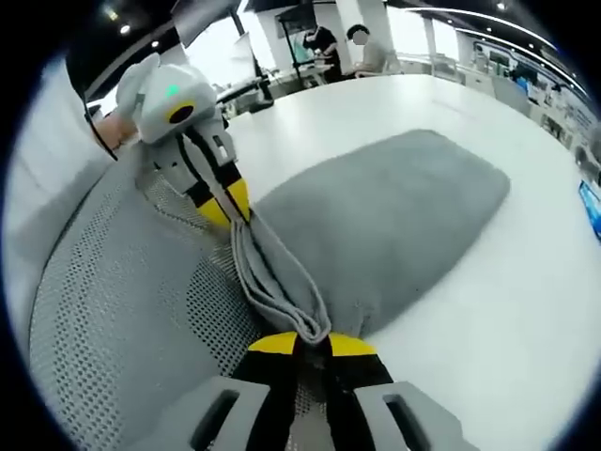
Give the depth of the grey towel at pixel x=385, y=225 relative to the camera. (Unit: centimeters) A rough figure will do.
Approximately 16 centimeters
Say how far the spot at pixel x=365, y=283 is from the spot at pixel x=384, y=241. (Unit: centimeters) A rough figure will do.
Approximately 4 centimeters
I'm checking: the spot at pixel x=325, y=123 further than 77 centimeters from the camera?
No
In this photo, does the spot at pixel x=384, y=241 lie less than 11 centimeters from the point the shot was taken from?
No
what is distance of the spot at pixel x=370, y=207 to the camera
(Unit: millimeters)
Approximately 181 millimeters
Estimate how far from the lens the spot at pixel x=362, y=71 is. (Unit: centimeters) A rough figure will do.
Approximately 145 centimeters
